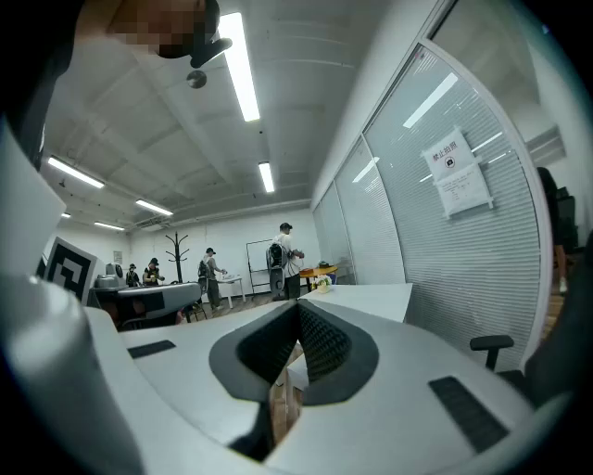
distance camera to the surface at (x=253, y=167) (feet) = 15.3
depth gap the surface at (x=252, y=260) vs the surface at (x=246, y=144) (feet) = 5.5
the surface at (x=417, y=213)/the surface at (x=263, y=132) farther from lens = surface at (x=263, y=132)
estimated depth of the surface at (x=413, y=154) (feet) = 3.2
